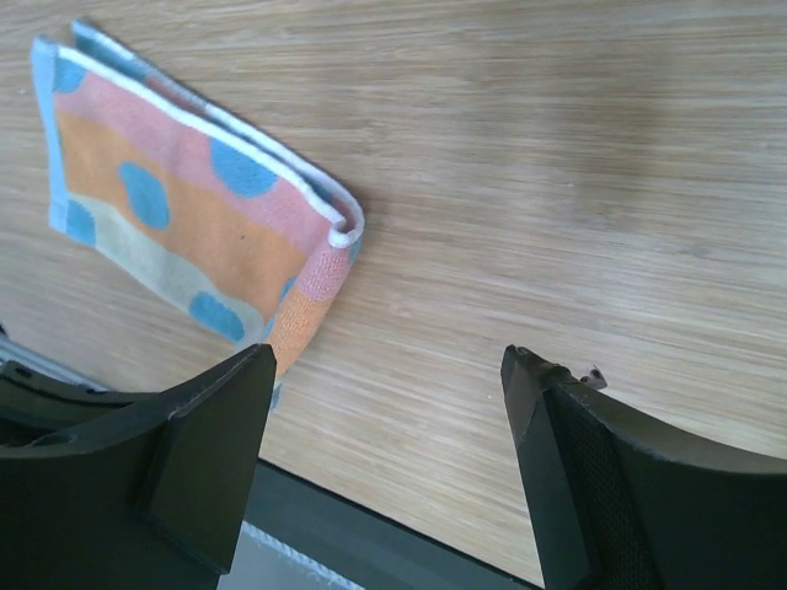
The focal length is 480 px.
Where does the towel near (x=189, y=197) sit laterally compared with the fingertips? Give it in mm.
left by 123
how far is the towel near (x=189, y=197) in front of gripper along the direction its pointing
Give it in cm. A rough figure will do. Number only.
15
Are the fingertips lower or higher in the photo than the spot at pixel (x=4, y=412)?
higher
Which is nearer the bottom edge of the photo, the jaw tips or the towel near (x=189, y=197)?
the jaw tips
